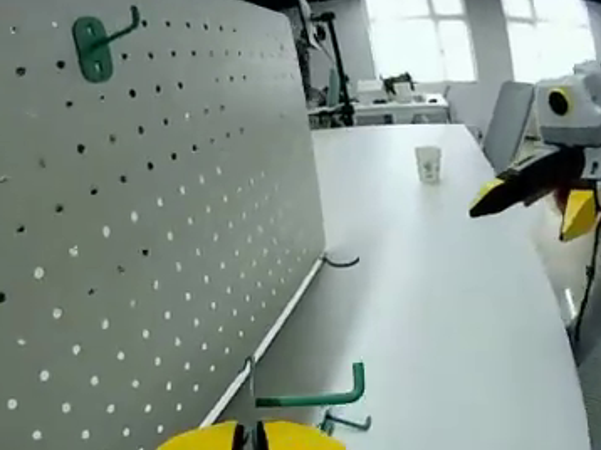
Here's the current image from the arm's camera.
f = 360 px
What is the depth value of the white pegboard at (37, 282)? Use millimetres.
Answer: 142 mm
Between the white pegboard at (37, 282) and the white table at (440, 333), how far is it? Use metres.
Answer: 0.379 m
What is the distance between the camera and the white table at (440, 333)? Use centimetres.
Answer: 36.5 cm
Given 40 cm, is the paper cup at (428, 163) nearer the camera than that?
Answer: Nope
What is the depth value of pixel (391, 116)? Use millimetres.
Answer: 3769 mm
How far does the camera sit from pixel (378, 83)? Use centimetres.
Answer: 384.7 cm
